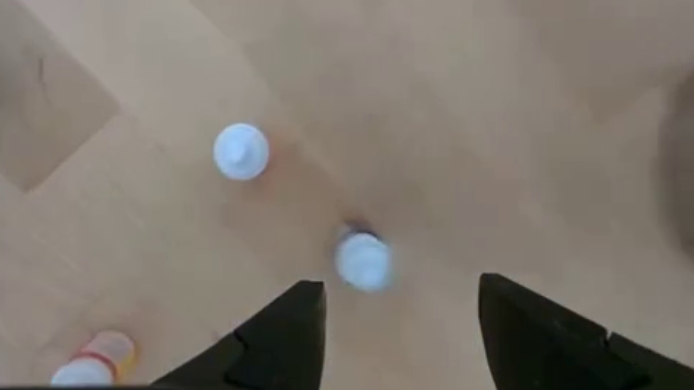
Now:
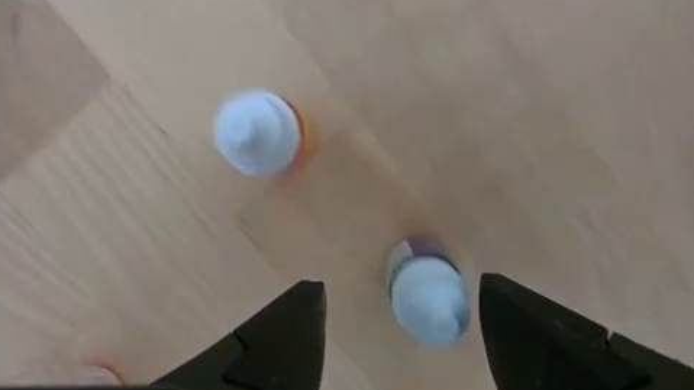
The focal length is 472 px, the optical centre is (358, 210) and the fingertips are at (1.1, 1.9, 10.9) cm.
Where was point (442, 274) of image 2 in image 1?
[372, 245]
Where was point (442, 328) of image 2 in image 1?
[373, 281]
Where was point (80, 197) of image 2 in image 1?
[95, 199]
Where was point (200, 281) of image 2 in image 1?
[194, 262]
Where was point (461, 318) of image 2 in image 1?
[387, 274]
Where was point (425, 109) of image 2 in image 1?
[353, 125]
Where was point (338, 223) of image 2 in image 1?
[296, 213]
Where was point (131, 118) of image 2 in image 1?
[136, 138]
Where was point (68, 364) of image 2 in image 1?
[89, 331]
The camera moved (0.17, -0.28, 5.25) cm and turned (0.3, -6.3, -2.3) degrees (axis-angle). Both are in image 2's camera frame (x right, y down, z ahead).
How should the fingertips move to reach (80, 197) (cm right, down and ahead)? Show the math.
Same point in image 1: (95, 199)
Lens distortion: small
With the camera's turn undone = (95, 199) rotated by (-0.3, 6.3, 2.3) degrees = (160, 193)
Shift in x = 160 - 80 = 80 px
Pixels from centre = 160 - 358 = -198 px
Depth = (focal length * move right - pixels from centre * move ahead) / shift = (472 * 0.17 - (-198) * 5.25) / 80 = (80.24 - (-1039.5)) / 80 = 1119.74 / 80 = 14.0 cm
Right of the camera = (x - centre x) * depth / focal length = (80 - 358) * 14.0 / 472 = -8.2 cm
Down from the camera = (y - centre y) * depth / focal length = (197 - 210) * 14.0 / 472 = -0.4 cm
Offset = (right, down, depth) - fingertips = (-8.2, -0.4, 14.0) - (1.1, 1.9, 10.9) = (-9.3, -2.3, 3.1) cm
Would closing now pinch that exact spot? no
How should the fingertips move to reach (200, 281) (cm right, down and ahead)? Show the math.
Same point in image 1: (194, 262)
Lens distortion: small
With the camera's turn undone = (194, 262) rotated by (-0.3, 6.3, 2.3) degrees = (248, 257)
Shift in x = 248 - 200 = 48 px
Pixels from centre = 248 - 358 = -110 px
Depth = (focal length * move right - pixels from centre * move ahead) / shift = (472 * 0.17 - (-110) * 5.25) / 48 = (80.24 - (-577.5)) / 48 = 657.74 / 48 = 13.7 cm
Right of the camera = (x - centre x) * depth / focal length = (200 - 358) * 13.7 / 472 = -4.6 cm
Down from the camera = (y - centre y) * depth / focal length = (281 - 210) * 13.7 / 472 = 2.1 cm
Offset = (right, down, depth) - fingertips = (-4.6, 2.1, 13.7) - (1.1, 1.9, 10.9) = (-5.7, 0.2, 2.8) cm
Would closing now pinch that exact spot? no
